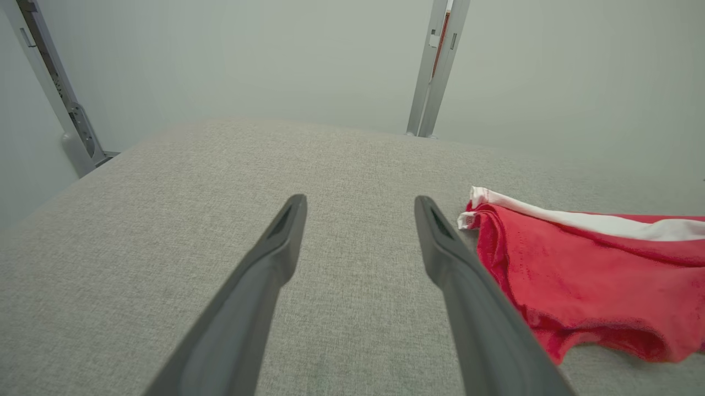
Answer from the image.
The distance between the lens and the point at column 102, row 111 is 78 centimeters.
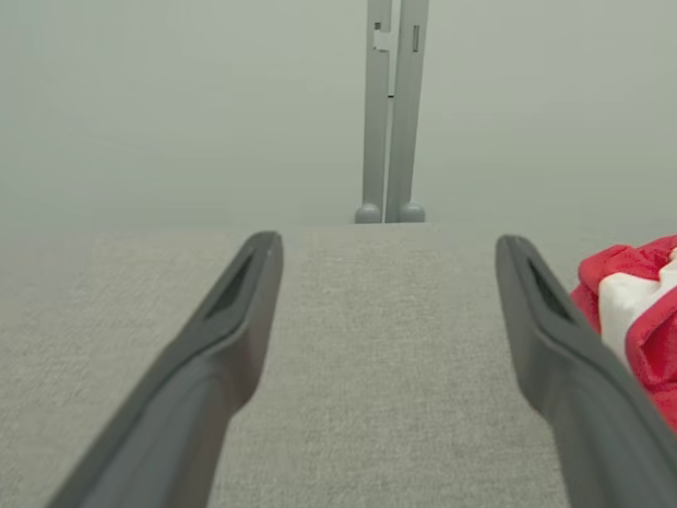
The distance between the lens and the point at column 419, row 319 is 34 centimeters.
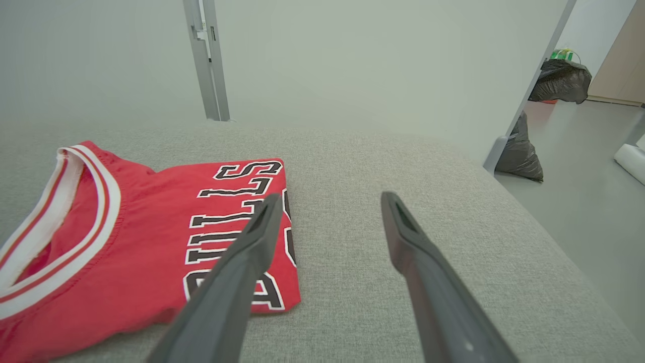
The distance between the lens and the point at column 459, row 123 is 84 centimeters.
